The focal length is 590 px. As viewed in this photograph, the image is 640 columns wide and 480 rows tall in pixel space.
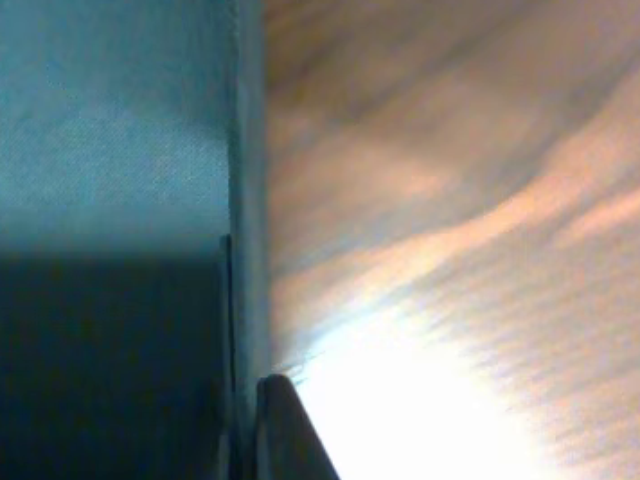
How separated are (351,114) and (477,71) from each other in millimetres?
32

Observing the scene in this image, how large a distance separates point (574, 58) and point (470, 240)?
51 mm

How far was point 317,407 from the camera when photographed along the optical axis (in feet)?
0.56

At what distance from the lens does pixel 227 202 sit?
16.0cm

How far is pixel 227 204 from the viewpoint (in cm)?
16.0

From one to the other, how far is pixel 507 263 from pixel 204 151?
0.09 metres

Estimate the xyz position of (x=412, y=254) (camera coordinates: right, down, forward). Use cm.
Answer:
(2.4, 0.4, 16.0)

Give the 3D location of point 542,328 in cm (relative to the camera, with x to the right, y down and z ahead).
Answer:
(5.6, 2.2, 16.2)

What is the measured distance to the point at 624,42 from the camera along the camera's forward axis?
148mm

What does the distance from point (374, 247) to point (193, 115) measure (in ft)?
0.20

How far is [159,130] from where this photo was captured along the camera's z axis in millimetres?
157

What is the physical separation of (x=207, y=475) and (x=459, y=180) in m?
0.11

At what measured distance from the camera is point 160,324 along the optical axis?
0.17 metres

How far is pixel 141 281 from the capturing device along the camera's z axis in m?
0.17

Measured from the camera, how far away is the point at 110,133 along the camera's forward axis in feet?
0.52

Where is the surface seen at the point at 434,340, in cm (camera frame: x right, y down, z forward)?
(3.0, 2.7, 16.4)

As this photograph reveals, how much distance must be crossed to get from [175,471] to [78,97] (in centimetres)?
12.4

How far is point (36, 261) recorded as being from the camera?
16.4 cm
